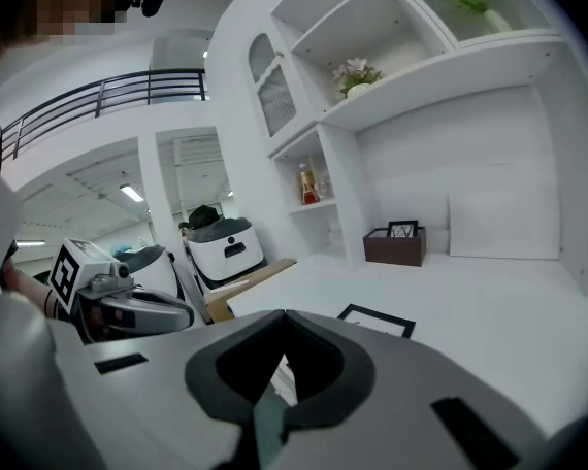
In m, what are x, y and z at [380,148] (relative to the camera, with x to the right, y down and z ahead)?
(0.334, -0.331, 0.516)

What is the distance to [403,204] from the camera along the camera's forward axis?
1.703 ft

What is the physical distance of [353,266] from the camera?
0.511 m

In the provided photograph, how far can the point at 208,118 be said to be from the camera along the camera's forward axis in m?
1.630

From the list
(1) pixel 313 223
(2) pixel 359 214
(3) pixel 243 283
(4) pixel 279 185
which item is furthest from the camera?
(3) pixel 243 283

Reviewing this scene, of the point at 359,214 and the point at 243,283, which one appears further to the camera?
the point at 243,283

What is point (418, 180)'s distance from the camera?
1.487ft

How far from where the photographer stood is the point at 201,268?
1.039m

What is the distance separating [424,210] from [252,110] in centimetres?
128.4

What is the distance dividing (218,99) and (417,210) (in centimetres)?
229.0

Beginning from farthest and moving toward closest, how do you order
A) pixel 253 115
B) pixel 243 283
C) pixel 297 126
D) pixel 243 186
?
pixel 243 186 > pixel 253 115 > pixel 243 283 > pixel 297 126

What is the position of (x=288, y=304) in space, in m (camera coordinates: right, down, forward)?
(-0.016, 0.204, 0.431)

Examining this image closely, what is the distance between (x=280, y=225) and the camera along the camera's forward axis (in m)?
1.174

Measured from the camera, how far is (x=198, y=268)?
1.064m

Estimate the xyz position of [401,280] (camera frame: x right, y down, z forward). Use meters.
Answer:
(0.308, 0.130, 0.386)

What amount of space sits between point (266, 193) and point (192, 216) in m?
0.702

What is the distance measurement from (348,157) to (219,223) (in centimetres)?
97.0

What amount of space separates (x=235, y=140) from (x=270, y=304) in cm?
155.6

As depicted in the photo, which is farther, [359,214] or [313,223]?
[313,223]

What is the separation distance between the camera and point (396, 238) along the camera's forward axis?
1.480 ft

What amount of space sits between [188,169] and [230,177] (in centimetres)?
202.9

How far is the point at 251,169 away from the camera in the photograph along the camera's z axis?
49.99 inches

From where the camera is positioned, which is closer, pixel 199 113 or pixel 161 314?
pixel 161 314
